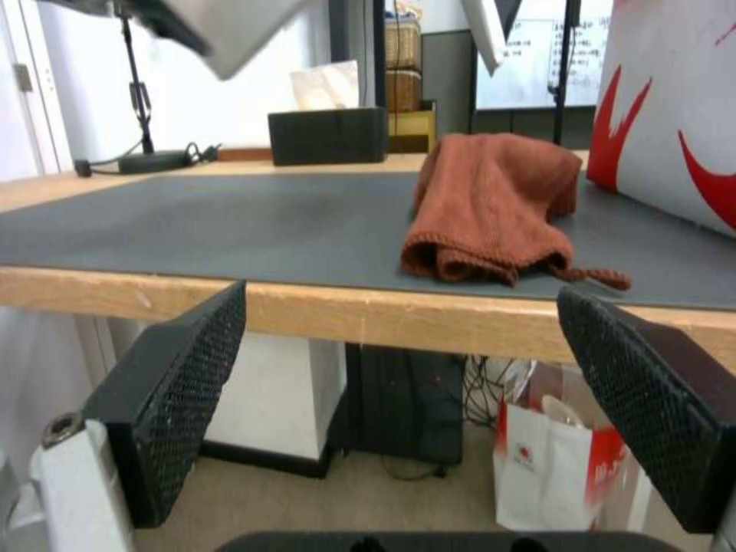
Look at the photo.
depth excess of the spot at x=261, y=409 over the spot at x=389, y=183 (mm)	633
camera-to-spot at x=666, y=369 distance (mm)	78
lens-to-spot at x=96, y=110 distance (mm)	1063
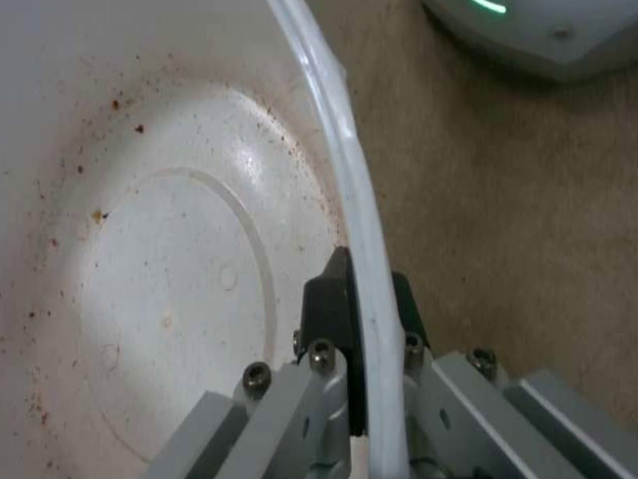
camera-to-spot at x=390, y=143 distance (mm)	726
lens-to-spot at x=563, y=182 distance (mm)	604
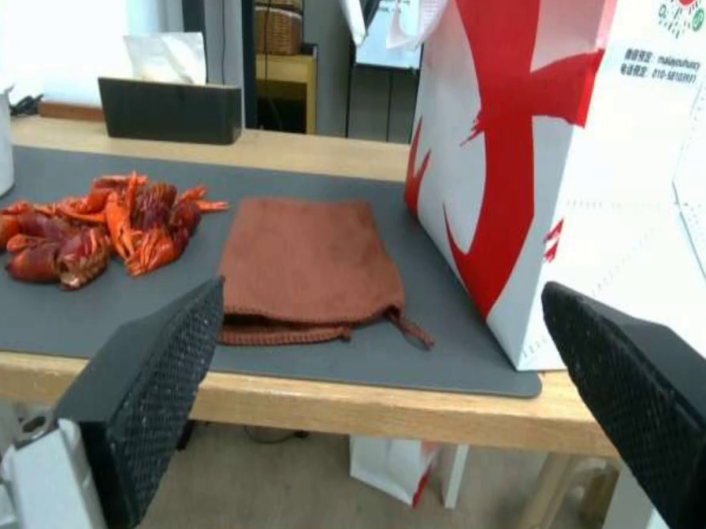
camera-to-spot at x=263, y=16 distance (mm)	2205
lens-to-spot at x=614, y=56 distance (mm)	217
